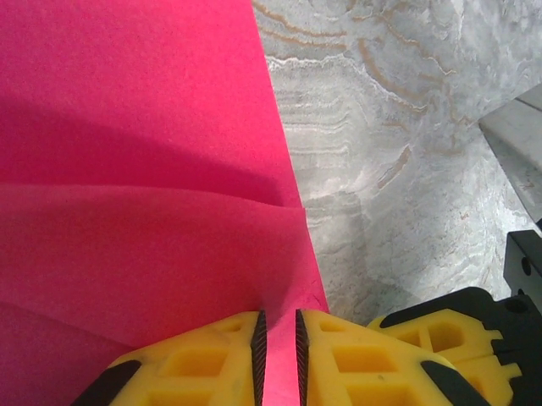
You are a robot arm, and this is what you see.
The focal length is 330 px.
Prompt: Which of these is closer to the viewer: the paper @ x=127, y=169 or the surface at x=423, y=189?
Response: The paper @ x=127, y=169.

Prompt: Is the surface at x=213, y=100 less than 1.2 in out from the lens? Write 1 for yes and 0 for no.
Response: 0

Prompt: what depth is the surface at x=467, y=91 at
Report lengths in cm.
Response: 16.0 cm.

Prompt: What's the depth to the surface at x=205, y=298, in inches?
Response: 3.2 in.

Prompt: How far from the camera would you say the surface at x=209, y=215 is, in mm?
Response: 78 mm.

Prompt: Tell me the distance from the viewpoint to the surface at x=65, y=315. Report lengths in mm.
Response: 62 mm.

